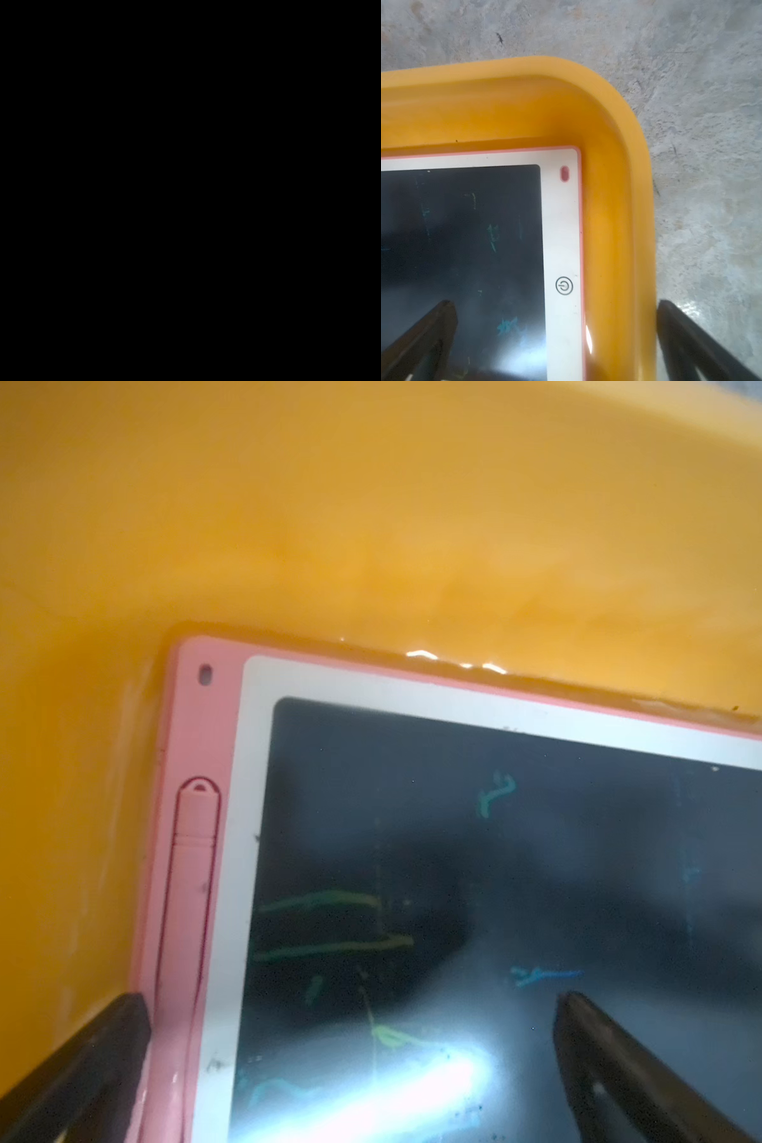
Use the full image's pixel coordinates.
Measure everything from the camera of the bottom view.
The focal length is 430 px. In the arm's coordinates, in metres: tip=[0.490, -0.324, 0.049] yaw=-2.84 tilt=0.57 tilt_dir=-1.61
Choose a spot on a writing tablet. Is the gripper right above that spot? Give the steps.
Writing tablet: pixel (544, 897)
Spot straight below the gripper: (339, 980)
Offset right in the image ≈ 0.063 m
Offset up in the image ≈ 0.016 m
Image right, in the arm's axes = (cos(yaw), sin(yaw)) = (cos(-2.84), sin(-2.84)) = (-0.955, -0.297)
Image up, in the arm's axes = (-sin(yaw), cos(yaw)) = (0.297, -0.955)
Move = offset right × image right + offset up × image up = 0.063 × (-0.955, -0.297) + 0.016 × (0.297, -0.955) = (-0.055, -0.034) m
Target = tip + move = (0.490, -0.324) + (-0.055, -0.034) = (0.435, -0.358) m
Distance to move = √((-0.055)² + (-0.034)²) = 0.065 m
Lined up (within 0.02 m)? 0.065 ≥ 0.02, so no
